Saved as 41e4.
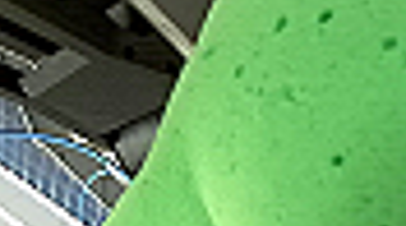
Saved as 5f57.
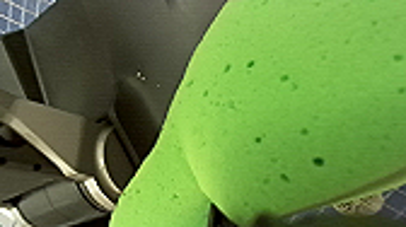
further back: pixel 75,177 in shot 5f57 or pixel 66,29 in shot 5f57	pixel 66,29 in shot 5f57
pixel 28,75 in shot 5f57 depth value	399 millimeters
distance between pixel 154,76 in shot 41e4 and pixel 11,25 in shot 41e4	91 millimeters
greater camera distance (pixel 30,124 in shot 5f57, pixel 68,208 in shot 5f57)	pixel 68,208 in shot 5f57
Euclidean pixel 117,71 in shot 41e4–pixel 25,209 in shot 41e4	977 millimeters
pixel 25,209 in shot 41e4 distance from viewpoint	1086 millimeters
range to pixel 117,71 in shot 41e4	249 millimeters
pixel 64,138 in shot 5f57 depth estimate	231 millimeters
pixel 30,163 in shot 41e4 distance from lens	1119 millimeters
